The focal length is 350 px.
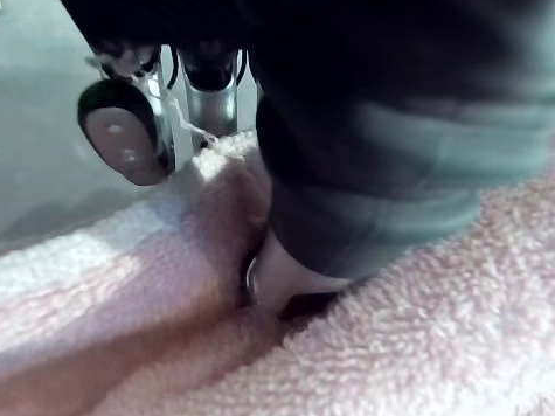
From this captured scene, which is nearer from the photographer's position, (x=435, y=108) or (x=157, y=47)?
(x=435, y=108)

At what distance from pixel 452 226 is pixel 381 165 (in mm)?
21

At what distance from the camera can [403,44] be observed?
0.04 metres

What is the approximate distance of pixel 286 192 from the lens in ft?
0.20

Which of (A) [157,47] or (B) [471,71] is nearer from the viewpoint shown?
(B) [471,71]

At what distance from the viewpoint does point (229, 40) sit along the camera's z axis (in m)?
0.07

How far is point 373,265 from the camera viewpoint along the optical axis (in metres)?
0.07

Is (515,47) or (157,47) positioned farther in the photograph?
(157,47)

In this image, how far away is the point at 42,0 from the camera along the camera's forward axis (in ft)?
0.49

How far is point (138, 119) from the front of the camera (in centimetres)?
8.7

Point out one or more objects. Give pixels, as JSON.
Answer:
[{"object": "cloth", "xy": [407, 380]}]

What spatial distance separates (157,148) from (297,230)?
0.04 meters

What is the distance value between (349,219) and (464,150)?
19 mm

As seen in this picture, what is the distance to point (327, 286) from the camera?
0.217 feet

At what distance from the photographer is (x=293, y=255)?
70 mm

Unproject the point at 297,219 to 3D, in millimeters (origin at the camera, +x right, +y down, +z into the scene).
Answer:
(4, 2, 65)

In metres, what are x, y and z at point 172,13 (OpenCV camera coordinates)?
(-0.020, -0.036, 0.065)
